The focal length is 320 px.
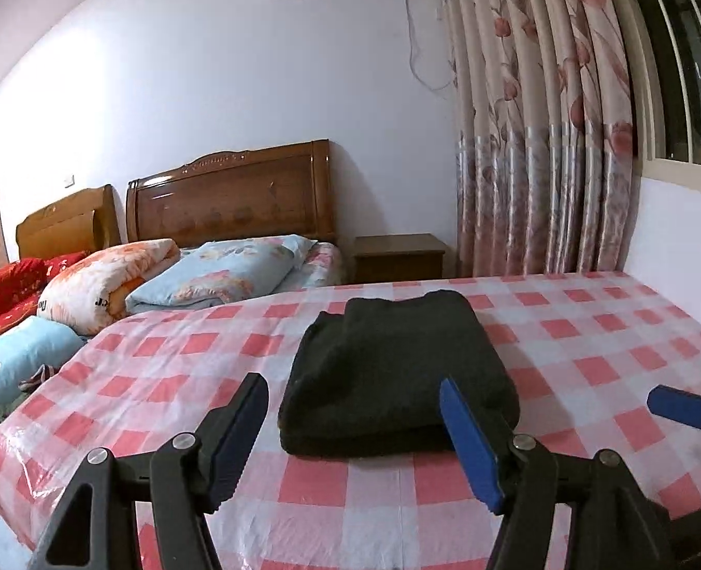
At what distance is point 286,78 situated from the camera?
1.580 metres

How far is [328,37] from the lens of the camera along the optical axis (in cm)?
147.4

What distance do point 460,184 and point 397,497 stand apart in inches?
63.93

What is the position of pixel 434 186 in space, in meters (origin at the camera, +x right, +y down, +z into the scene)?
(0.480, -0.568, 1.731)

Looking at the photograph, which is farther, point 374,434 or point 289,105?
point 289,105

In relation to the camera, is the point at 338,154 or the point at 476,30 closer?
the point at 476,30

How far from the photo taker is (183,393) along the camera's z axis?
0.341 meters

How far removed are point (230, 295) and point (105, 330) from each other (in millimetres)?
426

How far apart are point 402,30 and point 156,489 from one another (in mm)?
2088

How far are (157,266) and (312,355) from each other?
1.215 m

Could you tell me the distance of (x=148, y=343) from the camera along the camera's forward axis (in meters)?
0.460

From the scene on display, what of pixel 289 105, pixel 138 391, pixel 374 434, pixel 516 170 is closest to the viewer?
pixel 374 434

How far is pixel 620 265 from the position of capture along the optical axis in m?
0.573

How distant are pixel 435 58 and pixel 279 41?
0.940m

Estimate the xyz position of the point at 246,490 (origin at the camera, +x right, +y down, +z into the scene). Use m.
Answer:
(-0.085, 0.166, 0.210)

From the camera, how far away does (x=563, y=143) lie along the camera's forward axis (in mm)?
602

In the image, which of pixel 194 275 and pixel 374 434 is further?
pixel 194 275

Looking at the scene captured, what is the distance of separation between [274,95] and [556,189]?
1.609 meters

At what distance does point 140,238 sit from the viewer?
1.834m

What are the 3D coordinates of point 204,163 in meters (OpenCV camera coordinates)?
(-0.903, -0.752, 1.725)

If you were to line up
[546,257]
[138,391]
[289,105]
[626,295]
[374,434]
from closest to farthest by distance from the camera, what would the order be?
1. [374,434]
2. [138,391]
3. [626,295]
4. [546,257]
5. [289,105]

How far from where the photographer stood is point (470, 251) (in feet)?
5.036

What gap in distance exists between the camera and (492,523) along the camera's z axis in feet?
0.536
